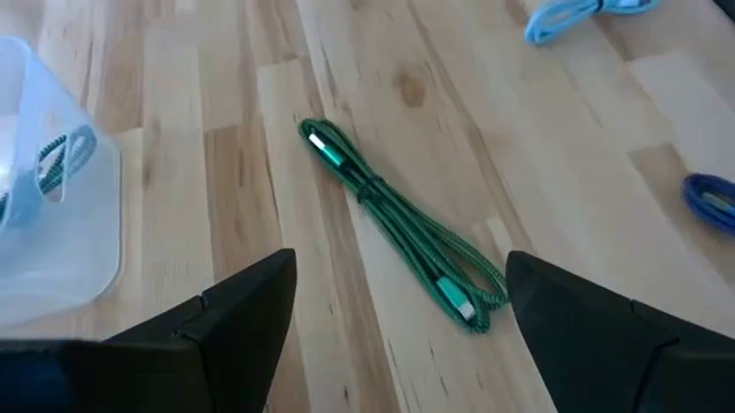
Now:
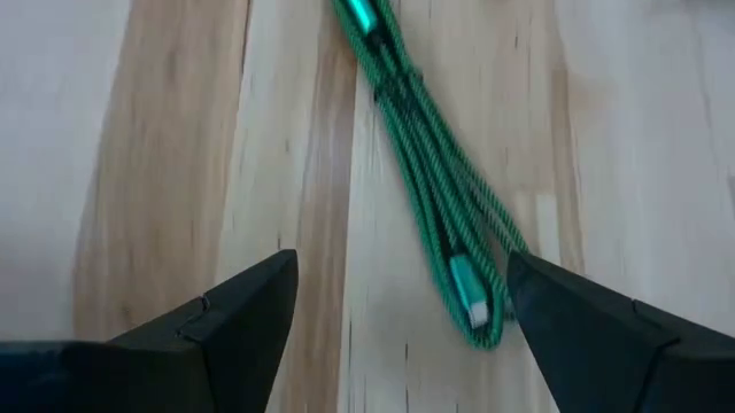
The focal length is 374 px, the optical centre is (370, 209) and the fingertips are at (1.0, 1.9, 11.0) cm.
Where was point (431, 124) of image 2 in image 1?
[398, 206]
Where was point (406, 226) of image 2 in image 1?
[406, 272]
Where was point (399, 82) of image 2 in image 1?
[369, 187]
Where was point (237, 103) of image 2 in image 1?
[280, 235]
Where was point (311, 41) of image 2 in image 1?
[311, 182]
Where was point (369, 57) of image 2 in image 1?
[346, 180]
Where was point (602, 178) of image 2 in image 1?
[531, 193]
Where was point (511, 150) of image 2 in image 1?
[458, 198]
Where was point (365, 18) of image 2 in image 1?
[336, 160]
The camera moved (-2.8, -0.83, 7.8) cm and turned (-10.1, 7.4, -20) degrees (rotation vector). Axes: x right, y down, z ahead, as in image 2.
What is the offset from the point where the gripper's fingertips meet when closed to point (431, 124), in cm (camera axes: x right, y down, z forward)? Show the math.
In image 1: (398, 206)
Lens distortion: small
With the camera's turn undone = (398, 206) rotated by (10.1, -7.4, 20) degrees = (361, 142)
Shift in x = 361 - 431 = -70 px
Pixels from centre = 361 - 370 = -9 px
Depth = (focal length * move right - pixels from centre * move ahead) / shift = (374 * (-2.8) - (-9) * 7.8) / (-70) = (-1047.2 - (-70.2)) / (-70) = -977 / (-70) = 14.0 cm
Right of the camera = (x - centre x) * depth / focal length = (431 - 370) * 14.0 / 374 = 2.3 cm
Down from the camera = (y - centre y) * depth / focal length = (124 - 209) * 14.0 / 374 = -3.2 cm
From the fingertips = (right, down, depth) - fingertips = (2.3, -3.2, 14.0) - (1.0, 1.9, 11.0) = (1.3, -5.1, 3.0) cm
If I closed now, would that point be between the fingertips? no
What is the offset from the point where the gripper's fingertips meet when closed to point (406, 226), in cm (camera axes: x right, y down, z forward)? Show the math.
In image 1: (406, 272)
Lens distortion: small
With the camera's turn undone = (406, 272) rotated by (10.1, -7.4, 20) degrees = (346, 207)
Shift in x = 346 - 406 = -60 px
Pixels from centre = 346 - 370 = -24 px
Depth = (focal length * move right - pixels from centre * move ahead) / shift = (374 * (-2.8) - (-24) * 7.8) / (-60) = (-1047.2 - (-187.2)) / (-60) = -860 / (-60) = 14.3 cm
Right of the camera = (x - centre x) * depth / focal length = (406 - 370) * 14.3 / 374 = 1.4 cm
Down from the camera = (y - centre y) * depth / focal length = (226 - 209) * 14.3 / 374 = 0.7 cm
From the fingertips = (right, down, depth) - fingertips = (1.4, 0.7, 14.3) - (1.0, 1.9, 11.0) = (0.4, -1.2, 3.3) cm
If I closed now, would that point be between the fingertips? no
